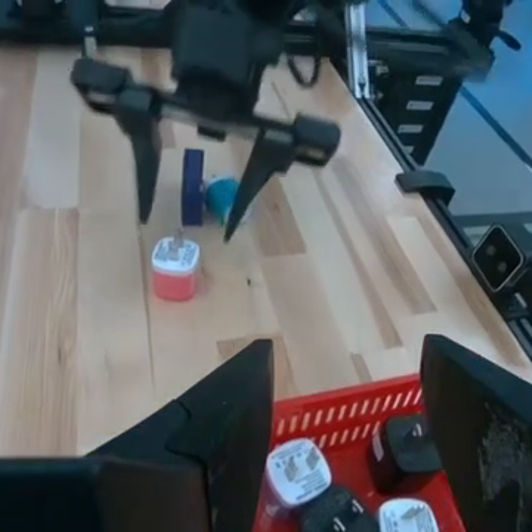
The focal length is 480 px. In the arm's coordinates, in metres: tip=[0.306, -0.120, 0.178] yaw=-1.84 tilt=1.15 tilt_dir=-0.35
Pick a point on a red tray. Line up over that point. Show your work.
Red tray: at (337, 418)
Going straight down, the gripper lands: below the image
Offset right in the image ≈ 0.033 m
Offset up in the image ≈ 0.068 m
Image right, in the arm's axes = (cos(yaw), sin(yaw)) = (cos(-1.84), sin(-1.84)) = (-0.266, -0.964)
Image up, in the arm's axes = (-sin(yaw), cos(yaw)) = (0.964, -0.266)
Move = offset right × image right + offset up × image up = 0.033 × (-0.266, -0.964) + 0.068 × (0.964, -0.266) = (0.057, -0.050) m
Goal = tip + move = (0.306, -0.120) + (0.057, -0.050) = (0.363, -0.170) m
Distance to move = √(0.057² + (-0.050)²) = 0.076 m
Lined up already (within 0.02 m)? 0.076 ≥ 0.02, so no
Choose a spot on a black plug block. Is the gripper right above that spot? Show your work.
Black plug block: at (402, 451)
Going straight down, the gripper lands: below the image
Offset right in the image ≈ 0.068 m
Offset up in the image ≈ 0.051 m
Image right, in the arm's axes = (cos(yaw), sin(yaw)) = (cos(-1.84), sin(-1.84)) = (-0.266, -0.964)
Image up, in the arm's axes = (-sin(yaw), cos(yaw)) = (0.964, -0.266)
Move = offset right × image right + offset up × image up = 0.068 × (-0.266, -0.964) + 0.051 × (0.964, -0.266) = (0.031, -0.079) m
Goal = tip + move = (0.306, -0.120) + (0.031, -0.079) = (0.337, -0.199) m
Distance to move = √(0.031² + (-0.079)²) = 0.085 m
Lined up (within 0.02 m)? 0.085 ≥ 0.02, so no
